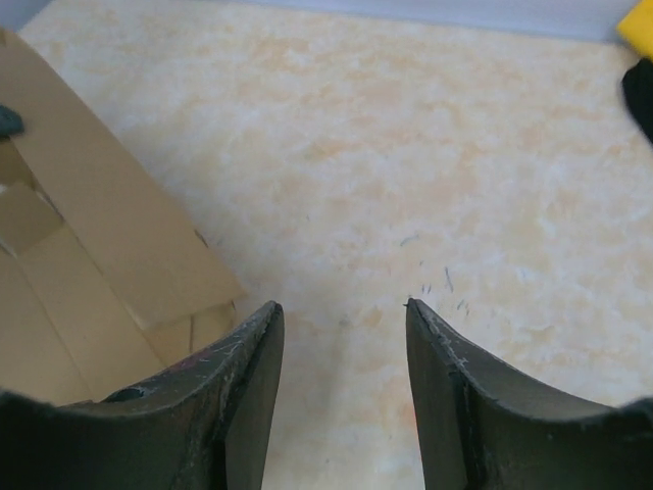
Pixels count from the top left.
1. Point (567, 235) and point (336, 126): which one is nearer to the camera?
point (567, 235)
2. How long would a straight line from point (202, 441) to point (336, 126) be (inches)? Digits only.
18.7
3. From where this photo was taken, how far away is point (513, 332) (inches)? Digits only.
14.1
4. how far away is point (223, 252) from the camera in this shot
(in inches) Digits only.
17.5
